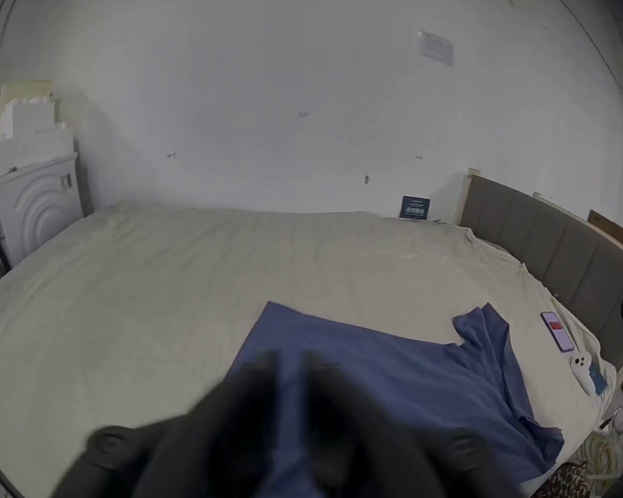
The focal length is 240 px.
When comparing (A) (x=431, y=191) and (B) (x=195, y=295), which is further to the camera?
(A) (x=431, y=191)

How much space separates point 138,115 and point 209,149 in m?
0.459

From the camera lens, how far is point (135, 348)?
319 millimetres

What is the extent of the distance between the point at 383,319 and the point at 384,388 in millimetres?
175

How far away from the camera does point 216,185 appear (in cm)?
106.1

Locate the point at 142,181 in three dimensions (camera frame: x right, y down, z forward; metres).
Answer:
(-0.886, -0.362, 1.001)

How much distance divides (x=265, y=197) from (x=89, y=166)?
3.621ft

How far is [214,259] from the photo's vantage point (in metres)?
0.624

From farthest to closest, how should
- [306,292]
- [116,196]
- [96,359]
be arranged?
[116,196] → [306,292] → [96,359]

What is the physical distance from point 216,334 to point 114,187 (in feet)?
3.972

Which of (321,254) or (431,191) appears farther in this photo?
(431,191)

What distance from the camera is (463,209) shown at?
1.126 metres

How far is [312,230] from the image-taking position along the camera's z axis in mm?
890

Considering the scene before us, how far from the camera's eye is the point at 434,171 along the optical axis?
3.711 feet

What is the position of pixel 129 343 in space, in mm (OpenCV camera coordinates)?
(-330, 177, 325)

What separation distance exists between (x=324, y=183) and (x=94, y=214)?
1.168 m

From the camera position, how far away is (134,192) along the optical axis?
1.018 meters

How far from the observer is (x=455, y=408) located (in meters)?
0.293

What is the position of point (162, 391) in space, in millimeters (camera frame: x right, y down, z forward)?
(-223, 220, 269)

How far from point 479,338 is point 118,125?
1680 millimetres

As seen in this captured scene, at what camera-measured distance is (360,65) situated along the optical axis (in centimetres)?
87.2

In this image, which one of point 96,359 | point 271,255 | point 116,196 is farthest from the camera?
point 116,196
